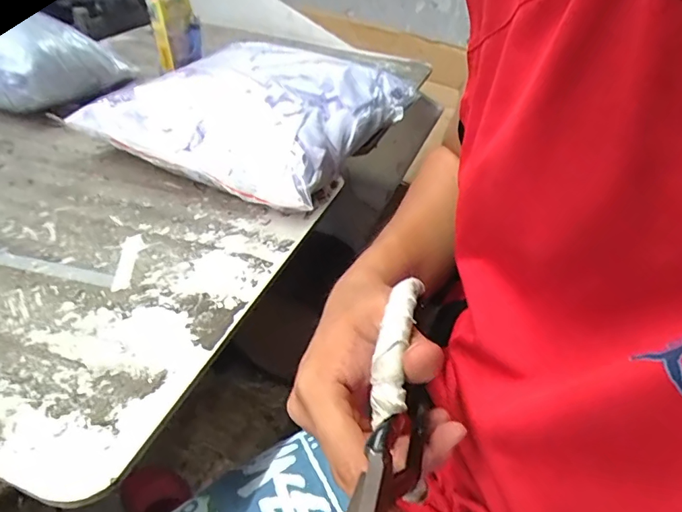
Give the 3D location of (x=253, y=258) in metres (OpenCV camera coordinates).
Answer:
(-0.078, 0.002, 0.429)

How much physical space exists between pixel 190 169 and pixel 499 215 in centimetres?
30.2

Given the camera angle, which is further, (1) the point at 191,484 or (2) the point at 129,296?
(1) the point at 191,484

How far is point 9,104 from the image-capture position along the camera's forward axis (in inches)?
22.99

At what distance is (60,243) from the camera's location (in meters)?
0.42

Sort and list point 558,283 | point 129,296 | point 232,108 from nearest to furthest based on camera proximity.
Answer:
1. point 558,283
2. point 129,296
3. point 232,108

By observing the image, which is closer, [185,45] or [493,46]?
[493,46]

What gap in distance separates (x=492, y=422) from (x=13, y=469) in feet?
0.88

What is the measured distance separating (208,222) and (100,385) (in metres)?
0.19

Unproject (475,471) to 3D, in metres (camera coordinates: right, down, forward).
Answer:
(0.082, 0.131, 0.296)

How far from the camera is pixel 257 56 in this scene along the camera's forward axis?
1.956 ft

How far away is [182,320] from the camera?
367 millimetres

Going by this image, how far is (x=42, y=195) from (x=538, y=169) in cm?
46.2

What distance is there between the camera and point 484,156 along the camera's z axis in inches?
10.96

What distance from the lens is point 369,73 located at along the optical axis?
0.63m

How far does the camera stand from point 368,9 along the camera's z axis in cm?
113.0

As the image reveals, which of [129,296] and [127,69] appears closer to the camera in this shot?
[129,296]

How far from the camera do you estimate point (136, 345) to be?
343 mm

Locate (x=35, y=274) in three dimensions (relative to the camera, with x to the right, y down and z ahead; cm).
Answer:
(-24.6, 1.5, 39.2)

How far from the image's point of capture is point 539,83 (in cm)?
23.4

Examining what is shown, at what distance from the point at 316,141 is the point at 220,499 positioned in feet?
1.12

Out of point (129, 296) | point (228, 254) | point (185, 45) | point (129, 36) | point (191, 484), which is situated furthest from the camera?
point (191, 484)

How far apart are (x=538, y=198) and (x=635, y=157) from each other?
5.4cm
